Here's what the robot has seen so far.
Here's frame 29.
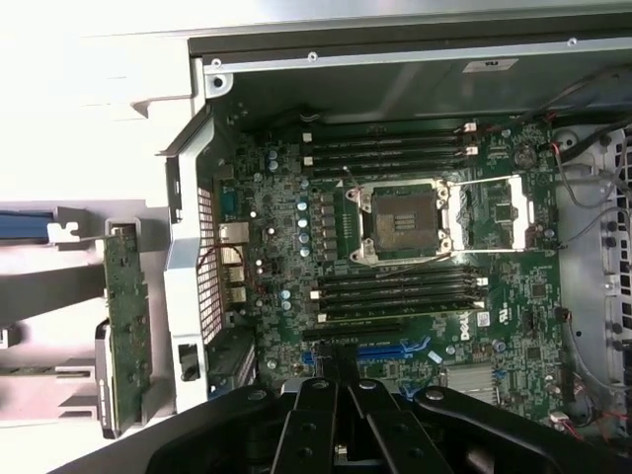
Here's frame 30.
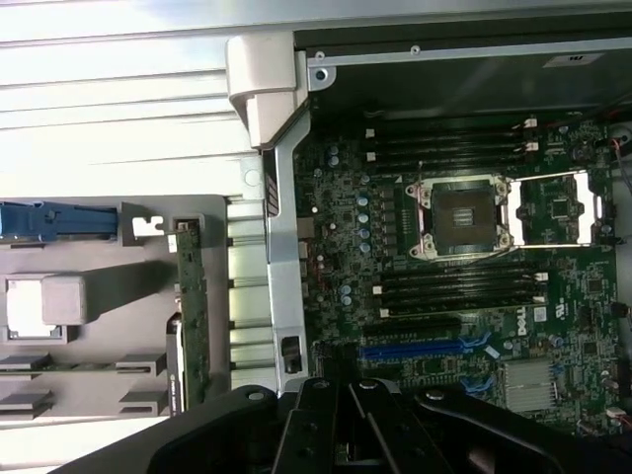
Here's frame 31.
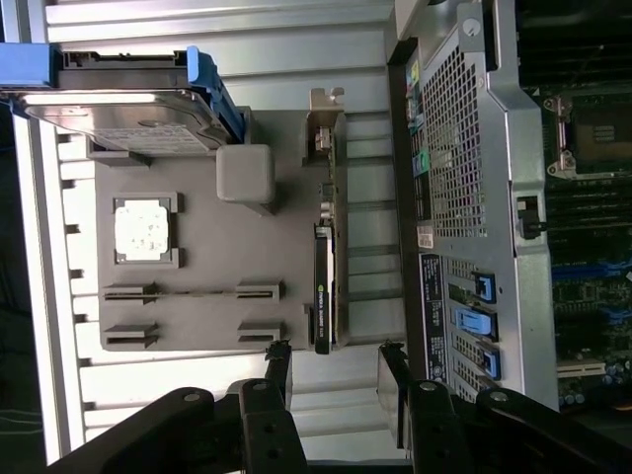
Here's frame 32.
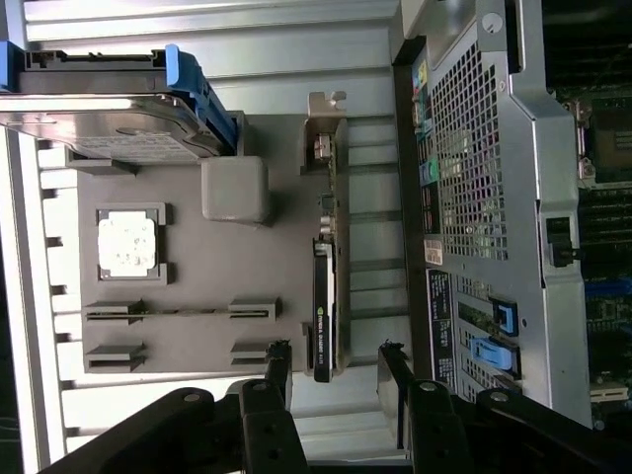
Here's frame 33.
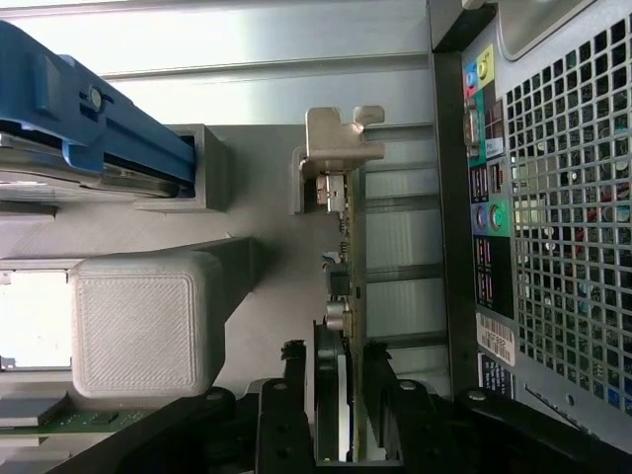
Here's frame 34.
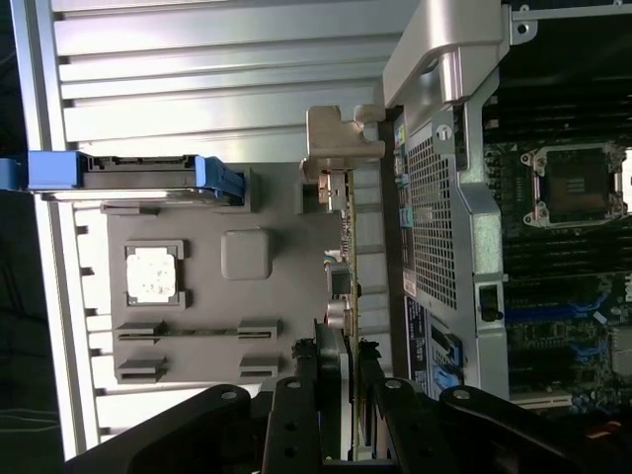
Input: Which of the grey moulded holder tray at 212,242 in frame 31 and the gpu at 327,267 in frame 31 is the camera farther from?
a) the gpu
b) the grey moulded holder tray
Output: b)
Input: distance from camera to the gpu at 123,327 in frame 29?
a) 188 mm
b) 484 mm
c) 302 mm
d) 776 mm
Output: c)
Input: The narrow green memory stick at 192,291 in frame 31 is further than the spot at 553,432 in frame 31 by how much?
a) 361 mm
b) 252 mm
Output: b)
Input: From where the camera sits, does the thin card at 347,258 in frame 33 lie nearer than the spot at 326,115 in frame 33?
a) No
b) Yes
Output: a)
